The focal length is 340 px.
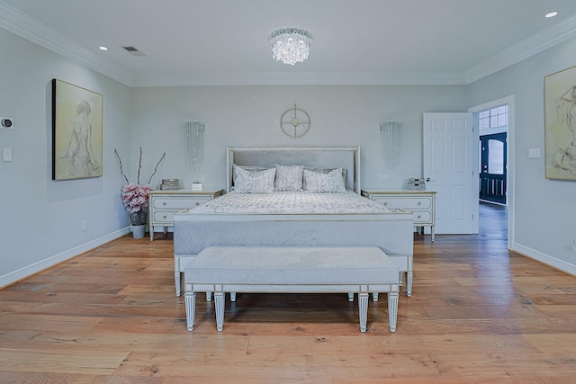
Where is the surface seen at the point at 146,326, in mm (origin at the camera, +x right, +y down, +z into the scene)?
(-947, 902, 2266)

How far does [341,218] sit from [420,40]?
244 centimetres

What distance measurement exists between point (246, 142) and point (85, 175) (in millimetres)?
2244

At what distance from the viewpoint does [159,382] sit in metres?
1.68

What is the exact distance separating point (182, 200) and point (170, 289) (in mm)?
2066

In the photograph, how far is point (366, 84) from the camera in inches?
206

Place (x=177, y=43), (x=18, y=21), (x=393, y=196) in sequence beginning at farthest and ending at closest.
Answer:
(x=393, y=196), (x=177, y=43), (x=18, y=21)

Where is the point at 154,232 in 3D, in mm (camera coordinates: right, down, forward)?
(-2125, 644, 5391)

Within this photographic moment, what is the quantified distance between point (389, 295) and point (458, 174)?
3.68 m

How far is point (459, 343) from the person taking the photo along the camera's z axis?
2.03 m

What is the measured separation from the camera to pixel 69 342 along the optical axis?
2066 millimetres

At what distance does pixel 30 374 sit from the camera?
1.74m

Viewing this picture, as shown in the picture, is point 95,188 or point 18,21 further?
point 95,188

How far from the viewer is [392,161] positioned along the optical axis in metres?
5.29

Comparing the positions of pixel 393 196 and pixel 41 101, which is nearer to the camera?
pixel 41 101

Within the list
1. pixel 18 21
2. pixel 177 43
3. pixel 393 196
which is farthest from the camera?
pixel 393 196

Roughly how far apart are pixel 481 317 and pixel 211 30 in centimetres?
352

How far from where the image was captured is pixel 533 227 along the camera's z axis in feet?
12.9

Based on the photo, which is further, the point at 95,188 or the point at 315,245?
the point at 95,188

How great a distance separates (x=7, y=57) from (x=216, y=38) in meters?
1.94

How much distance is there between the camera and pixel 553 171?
3.56 m

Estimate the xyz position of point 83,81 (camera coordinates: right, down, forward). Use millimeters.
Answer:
(-2527, -1366, 4184)

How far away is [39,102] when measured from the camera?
3449 mm
